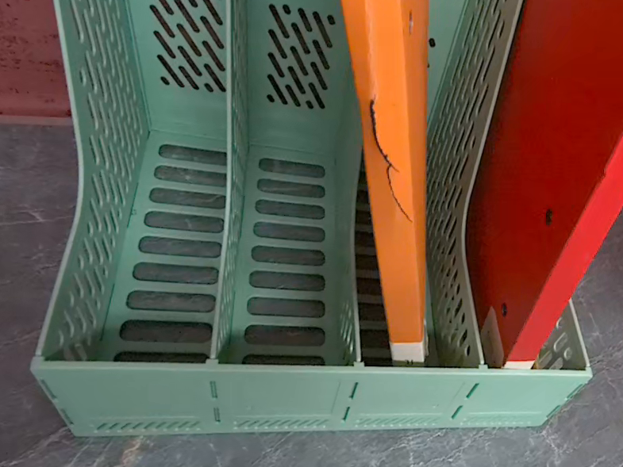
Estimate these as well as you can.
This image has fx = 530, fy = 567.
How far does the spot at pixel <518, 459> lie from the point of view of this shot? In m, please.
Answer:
The depth is 0.374 metres.
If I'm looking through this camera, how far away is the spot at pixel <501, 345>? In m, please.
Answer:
The spot at pixel <501, 345> sits about 0.324 metres away.
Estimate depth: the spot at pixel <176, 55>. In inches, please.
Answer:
Its depth is about 18.7 inches.
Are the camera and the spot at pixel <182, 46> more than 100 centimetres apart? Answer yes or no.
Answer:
no
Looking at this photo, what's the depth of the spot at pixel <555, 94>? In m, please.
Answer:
The camera is 0.248 metres from the spot at pixel <555, 94>.
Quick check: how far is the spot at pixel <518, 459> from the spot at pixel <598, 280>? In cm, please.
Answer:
21.1 centimetres or so.
